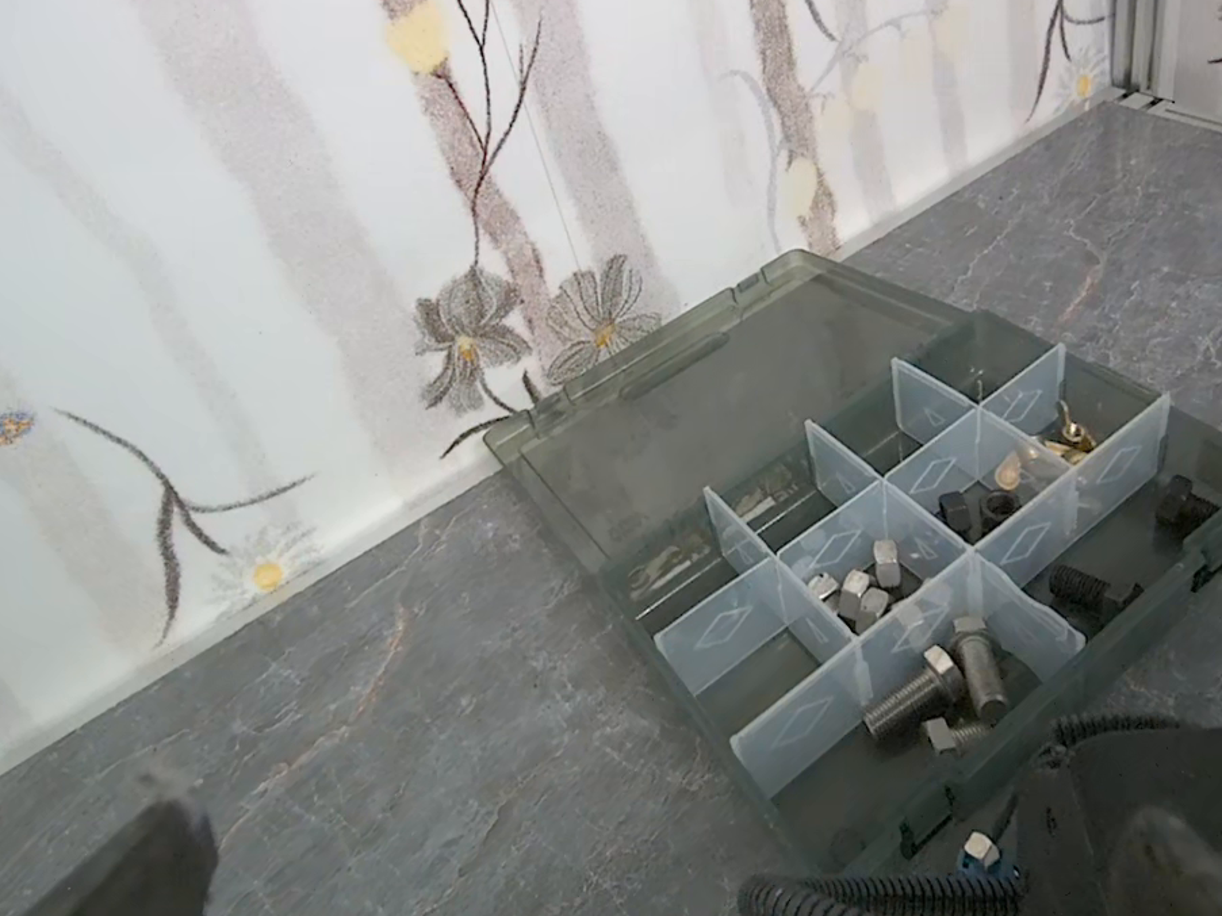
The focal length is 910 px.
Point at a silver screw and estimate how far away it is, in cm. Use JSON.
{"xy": [930, 692], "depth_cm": 42.0}
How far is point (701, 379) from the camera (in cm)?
65.7
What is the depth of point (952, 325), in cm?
58.3
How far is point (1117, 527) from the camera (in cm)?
48.4
